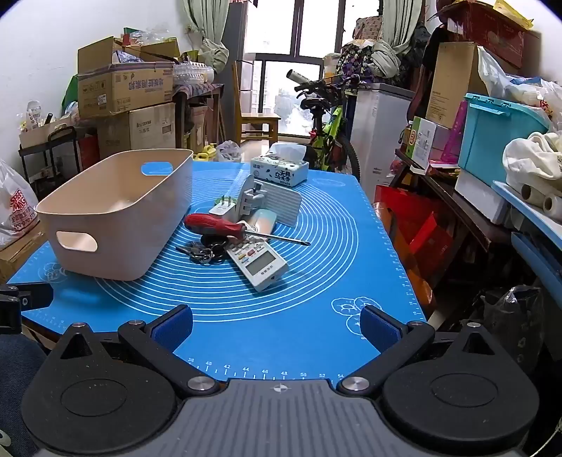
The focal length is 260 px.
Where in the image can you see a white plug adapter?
(223, 209)

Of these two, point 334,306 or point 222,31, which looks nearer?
point 334,306

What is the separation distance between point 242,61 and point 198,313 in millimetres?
2613

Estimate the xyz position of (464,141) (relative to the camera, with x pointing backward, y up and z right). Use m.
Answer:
(-0.673, 0.356, 0.623)

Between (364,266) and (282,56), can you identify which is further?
(282,56)

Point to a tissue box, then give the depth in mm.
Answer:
(281, 172), 643 mm

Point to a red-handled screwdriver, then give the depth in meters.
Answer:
(225,227), 0.381 meters

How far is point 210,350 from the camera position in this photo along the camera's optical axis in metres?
0.259

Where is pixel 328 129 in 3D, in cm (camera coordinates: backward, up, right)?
(-121.0, 58.6, 24.1)

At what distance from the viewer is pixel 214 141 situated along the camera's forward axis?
2.062 m

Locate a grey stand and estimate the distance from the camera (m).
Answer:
[253, 199], 0.444 m

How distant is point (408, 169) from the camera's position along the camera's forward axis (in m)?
1.208

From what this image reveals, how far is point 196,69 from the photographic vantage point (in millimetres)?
1259

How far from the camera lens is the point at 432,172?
0.878 metres

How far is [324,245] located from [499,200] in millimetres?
571

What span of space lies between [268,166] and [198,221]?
330 millimetres

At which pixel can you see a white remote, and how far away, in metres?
(258, 264), 0.353 metres

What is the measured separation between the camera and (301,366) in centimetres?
25.3

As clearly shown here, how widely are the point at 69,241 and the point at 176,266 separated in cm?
21.8

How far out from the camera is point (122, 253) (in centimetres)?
29.0

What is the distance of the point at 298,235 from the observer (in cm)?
46.7

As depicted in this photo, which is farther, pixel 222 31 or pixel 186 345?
pixel 222 31
